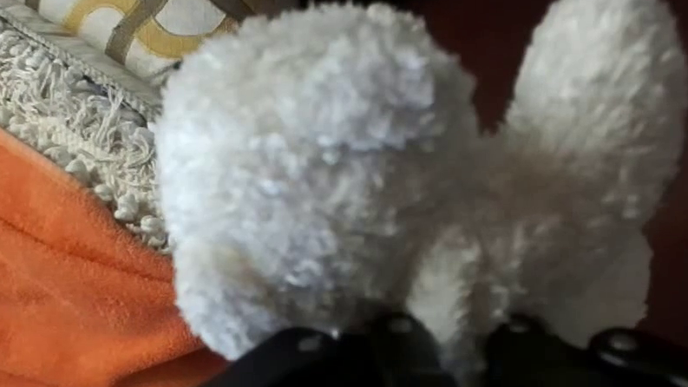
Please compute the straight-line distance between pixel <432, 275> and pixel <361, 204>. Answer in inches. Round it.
roughly 1 inch
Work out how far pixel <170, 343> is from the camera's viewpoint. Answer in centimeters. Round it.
roughly 35 centimeters
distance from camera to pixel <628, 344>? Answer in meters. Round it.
roughly 0.12 meters
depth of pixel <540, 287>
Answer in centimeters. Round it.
roughly 13 centimeters
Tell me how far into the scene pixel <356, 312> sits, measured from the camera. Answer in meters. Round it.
roughly 0.13 meters
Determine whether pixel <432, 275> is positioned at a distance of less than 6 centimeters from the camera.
no
